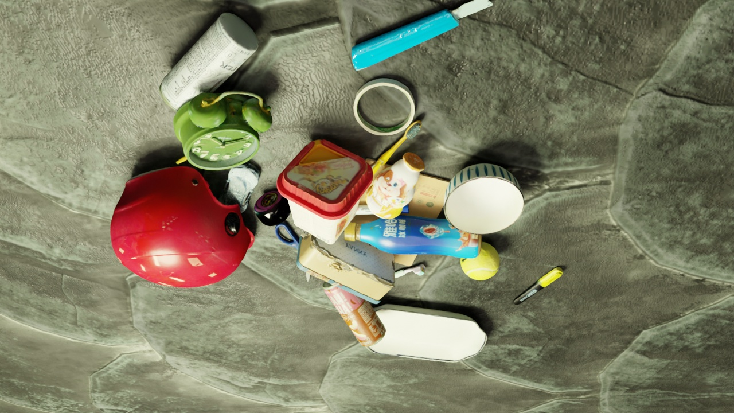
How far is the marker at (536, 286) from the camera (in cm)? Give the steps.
Opposite edges: (513, 303), (562, 268)
True span parallel to the image plane ≈ 11.1 cm
Span in pixels = sqrt((562 - 513)^2 + (303 - 268)^2) = 60 px
Focal length ≈ 530 px
Distance from the camera = focal length * true span / span in pixels = 530 * 11.1 / 60 = 98.0 cm
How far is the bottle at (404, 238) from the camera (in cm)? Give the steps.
Opposite edges: (344, 232), (481, 240)
True span parallel to the image plane ≈ 22.3 cm
Span in pixels = sqrt((481 - 344)^2 + (240 - 232)^2) = 137 px
Distance from the camera = focal length * true span / span in pixels = 530 * 22.3 / 137 = 86.3 cm
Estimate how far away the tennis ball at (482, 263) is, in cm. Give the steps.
Opposite edges: (466, 274), (496, 251)
True span parallel to the image plane ≈ 6.7 cm
Span in pixels = sqrt((496 - 466)^2 + (274 - 251)^2) = 38 px
Distance from the camera = focal length * true span / span in pixels = 530 * 6.7 / 38 = 93.4 cm
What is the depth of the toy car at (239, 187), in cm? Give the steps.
Opposite edges: (249, 162), (232, 204)
True span parallel to the image plane ≈ 7.4 cm
Span in pixels = sqrt((249 - 232)^2 + (204 - 162)^2) = 45 px
Distance from the camera = focal length * true span / span in pixels = 530 * 7.4 / 45 = 87.2 cm
